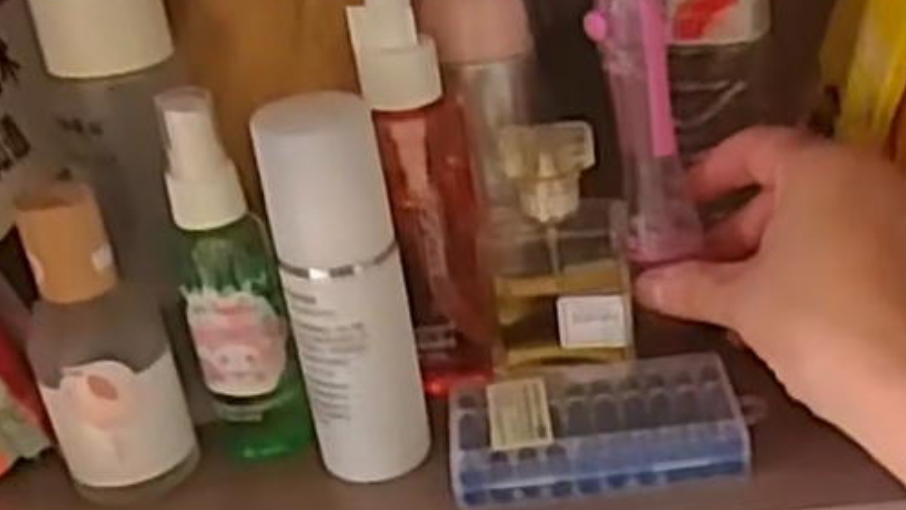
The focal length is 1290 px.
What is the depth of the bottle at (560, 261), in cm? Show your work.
Opposite edges: (548, 122), (569, 365)
Actual size ≈ 9.1 cm
Size in pixels = √((569 − 548)² + (365 − 122)²) = 244 px
Distance = focal length × actual size ÷ size in pixels = 1290 × 9.1 ÷ 244 = 48.1 cm
